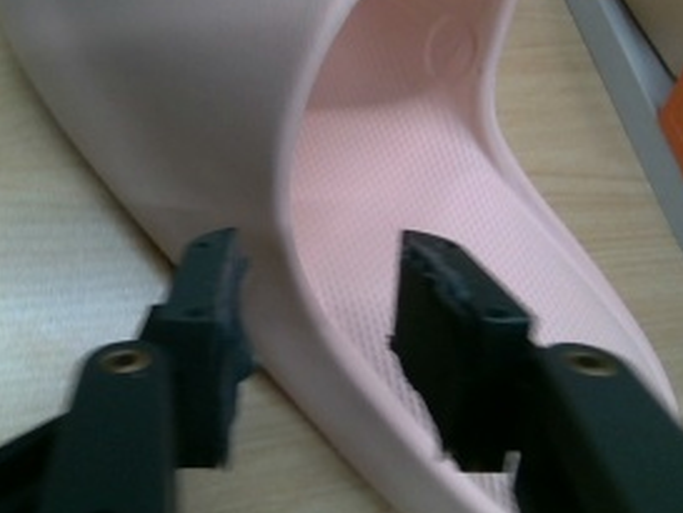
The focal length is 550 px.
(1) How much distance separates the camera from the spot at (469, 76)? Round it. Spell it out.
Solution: eighteen centimetres
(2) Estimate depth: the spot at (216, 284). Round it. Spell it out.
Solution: eight centimetres
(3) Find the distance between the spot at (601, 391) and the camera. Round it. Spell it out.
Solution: seven centimetres
